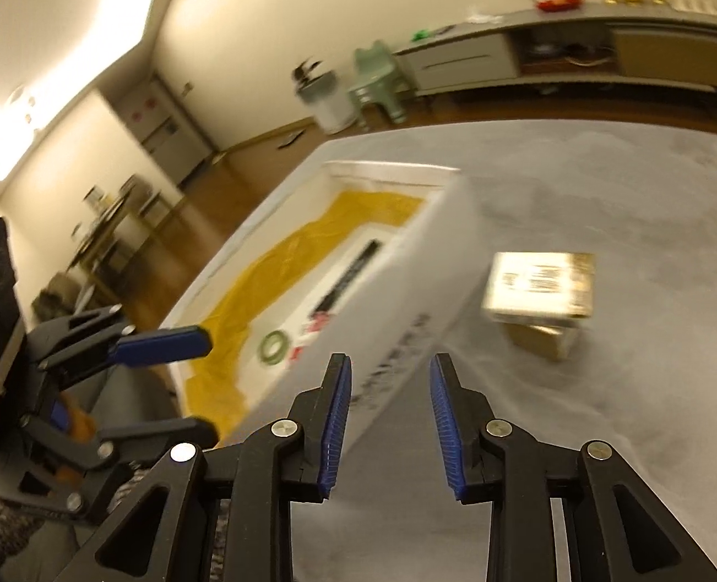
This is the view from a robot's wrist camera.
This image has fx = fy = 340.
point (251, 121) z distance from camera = 3.7 m
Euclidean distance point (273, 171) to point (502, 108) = 1.9 m
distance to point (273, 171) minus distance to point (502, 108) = 1.2 m
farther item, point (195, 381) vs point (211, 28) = Point (211, 28)
